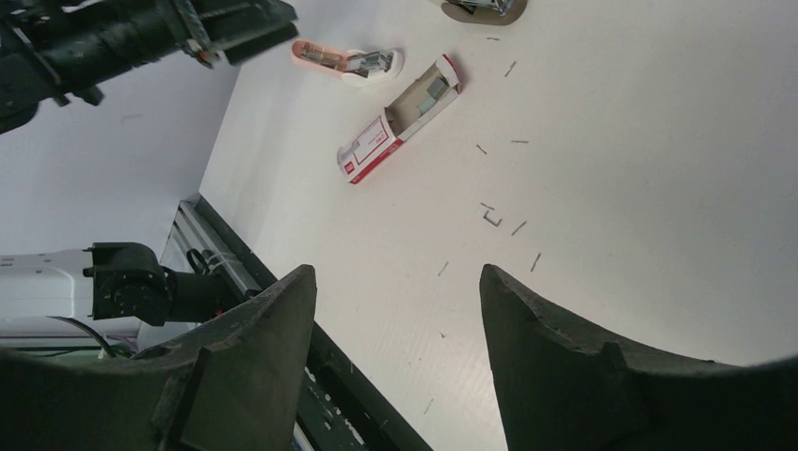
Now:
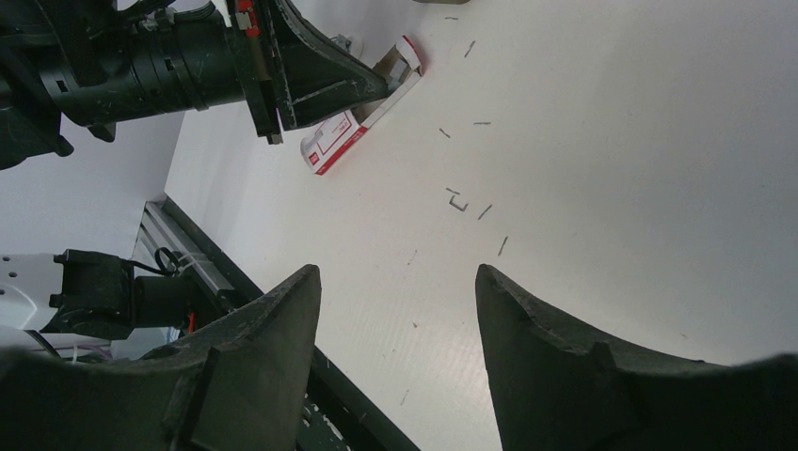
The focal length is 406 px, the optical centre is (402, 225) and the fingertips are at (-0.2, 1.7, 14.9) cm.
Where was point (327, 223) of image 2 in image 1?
[359, 231]
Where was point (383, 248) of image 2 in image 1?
[414, 258]
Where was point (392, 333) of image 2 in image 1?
[419, 342]
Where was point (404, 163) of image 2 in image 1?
[439, 177]
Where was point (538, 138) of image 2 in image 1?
[576, 158]
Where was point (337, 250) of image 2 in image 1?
[367, 258]
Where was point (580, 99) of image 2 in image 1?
[619, 122]
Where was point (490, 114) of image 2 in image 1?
[528, 132]
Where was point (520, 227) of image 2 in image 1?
[555, 245]
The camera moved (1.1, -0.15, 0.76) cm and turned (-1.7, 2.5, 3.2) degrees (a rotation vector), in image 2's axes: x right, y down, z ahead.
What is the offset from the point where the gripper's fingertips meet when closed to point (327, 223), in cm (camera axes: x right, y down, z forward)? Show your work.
In image 1: (359, 231)
Lens distortion: small
Corrected for the turn = (359, 231) rotated by (1.7, -2.5, -3.2) degrees = (341, 222)
Parallax in x = 341 - 327 = 14 px
Pixels from centre = 341 - 402 = -61 px
Depth = (focal length × move right - pixels from centre × move ahead) / parallax = (406 × 1.1 - (-61) × 0.76) / 14 = (446.6 - (-46.36)) / 14 = 492.96 / 14 = 35.2 cm
Right of the camera = (x - centre x) × depth / focal length = (327 - 402) × 35.2 / 406 = -6.5 cm
Down from the camera = (y - centre y) × depth / focal length = (223 - 225) × 35.2 / 406 = -0.2 cm
From the fingertips = (right, down, depth) - fingertips = (-6.5, -0.2, 35.2) - (-0.2, 1.7, 14.9) = (-6.3, -1.9, 20.3) cm
If I closed now, would that point be between the fingertips? no
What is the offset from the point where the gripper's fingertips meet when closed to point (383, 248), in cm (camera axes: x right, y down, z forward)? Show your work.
In image 1: (414, 258)
Lens distortion: small
Corrected for the turn = (414, 258) rotated by (1.7, -2.5, -3.2) degrees = (398, 246)
Parallax in x = 398 - 383 = 15 px
Pixels from centre = 398 - 402 = -4 px
Depth = (focal length × move right - pixels from centre × move ahead) / parallax = (406 × 1.1 - (-4) × 0.76) / 15 = (446.6 - (-3.04)) / 15 = 449.64 / 15 = 30.0 cm
Right of the camera = (x - centre x) × depth / focal length = (383 - 402) × 30.0 / 406 = -1.4 cm
Down from the camera = (y - centre y) × depth / focal length = (248 - 225) × 30.0 / 406 = 1.7 cm
From the fingertips = (right, down, depth) - fingertips = (-1.4, 1.7, 30.0) - (-0.2, 1.7, 14.9) = (-1.2, 0.0, 15.1) cm
If I closed now, would that point be between the fingertips? no
